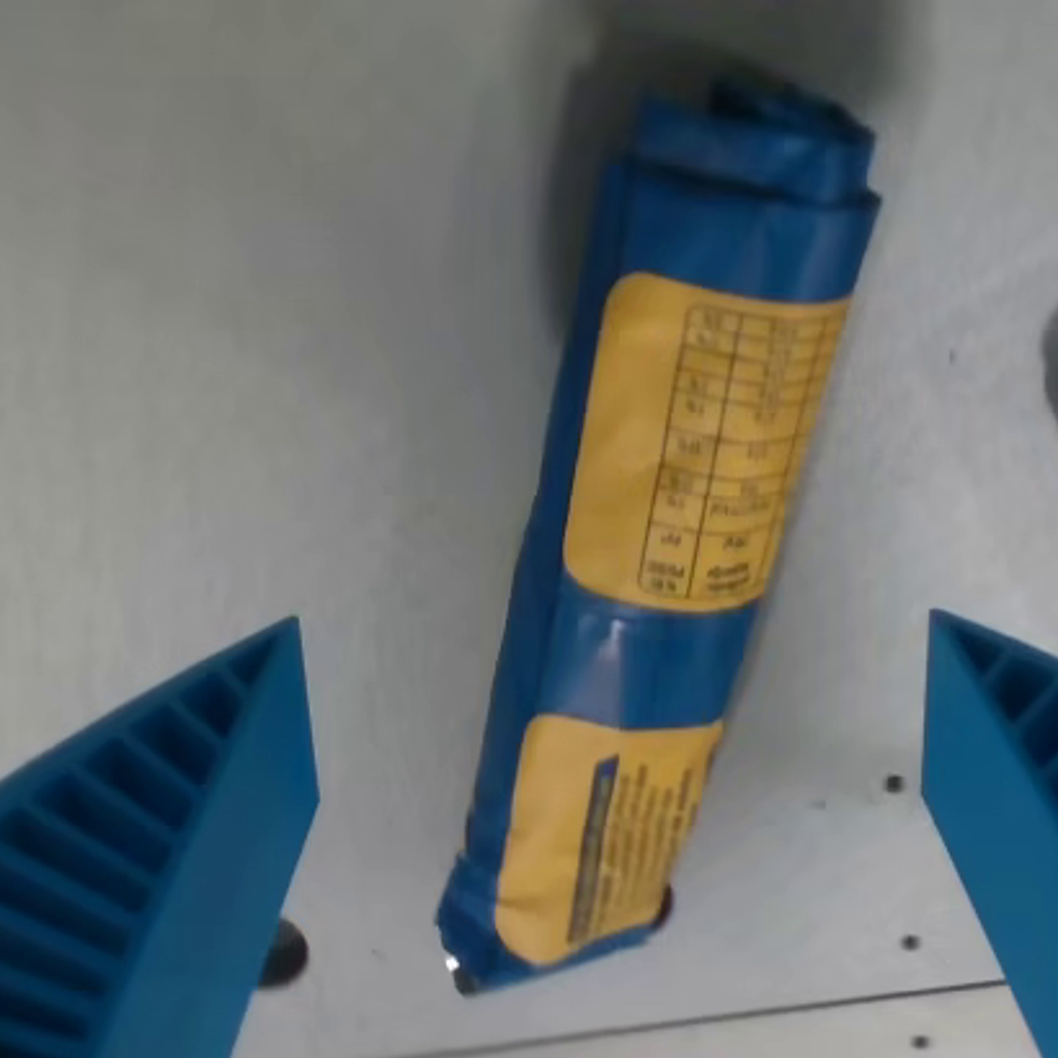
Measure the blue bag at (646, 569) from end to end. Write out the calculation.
Actual span ≈ 14.5 cm
Opposite edges: (546, 971), (766, 89)
Apparent span = √((766 − 546)² + (971 − 89)²) = 909 px
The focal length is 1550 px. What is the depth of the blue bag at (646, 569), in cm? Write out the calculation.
Depth = focal length × actual span / apparent span = 1550 × 14.5 / 909 = 24.7 cm
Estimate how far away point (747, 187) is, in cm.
21.0
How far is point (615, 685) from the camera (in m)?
0.240
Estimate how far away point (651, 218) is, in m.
0.214
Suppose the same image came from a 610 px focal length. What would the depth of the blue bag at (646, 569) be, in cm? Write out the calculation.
Depth = focal length × actual span / apparent span = 610 × 14.5 / 909 = 9.7 cm
